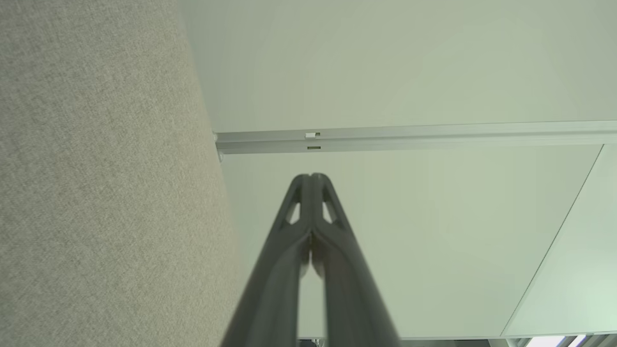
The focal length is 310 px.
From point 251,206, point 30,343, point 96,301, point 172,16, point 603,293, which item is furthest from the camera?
point 603,293

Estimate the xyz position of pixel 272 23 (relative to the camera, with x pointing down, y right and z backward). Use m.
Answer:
(-0.281, -0.066, -0.583)

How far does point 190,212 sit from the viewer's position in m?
0.308

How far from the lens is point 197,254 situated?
31.9 cm

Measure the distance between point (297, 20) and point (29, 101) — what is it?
517 millimetres

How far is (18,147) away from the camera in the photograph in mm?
134

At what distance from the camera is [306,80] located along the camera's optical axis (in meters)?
0.651

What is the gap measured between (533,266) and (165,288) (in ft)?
3.737

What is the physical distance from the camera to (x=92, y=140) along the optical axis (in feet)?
0.589

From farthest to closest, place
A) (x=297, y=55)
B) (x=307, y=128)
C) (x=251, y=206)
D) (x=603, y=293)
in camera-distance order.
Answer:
(x=603, y=293)
(x=251, y=206)
(x=307, y=128)
(x=297, y=55)

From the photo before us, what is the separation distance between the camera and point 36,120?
143 millimetres

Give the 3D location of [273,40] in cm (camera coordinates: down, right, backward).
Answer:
(-25.7, -6.7, -60.2)

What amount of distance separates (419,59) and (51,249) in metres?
0.639

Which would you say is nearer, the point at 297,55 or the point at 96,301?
the point at 96,301

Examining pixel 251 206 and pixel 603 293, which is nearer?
pixel 251 206

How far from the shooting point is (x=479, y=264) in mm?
1002

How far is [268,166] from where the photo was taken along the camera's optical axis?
0.796 meters

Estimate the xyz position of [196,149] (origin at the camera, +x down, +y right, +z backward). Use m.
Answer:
(-0.026, -0.119, -0.335)

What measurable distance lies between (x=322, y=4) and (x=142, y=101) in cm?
43.9

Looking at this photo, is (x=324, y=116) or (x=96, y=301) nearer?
(x=96, y=301)

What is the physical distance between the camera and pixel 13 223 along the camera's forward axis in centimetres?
13.1

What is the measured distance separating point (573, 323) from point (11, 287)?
1634mm

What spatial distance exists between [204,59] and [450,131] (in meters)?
0.557
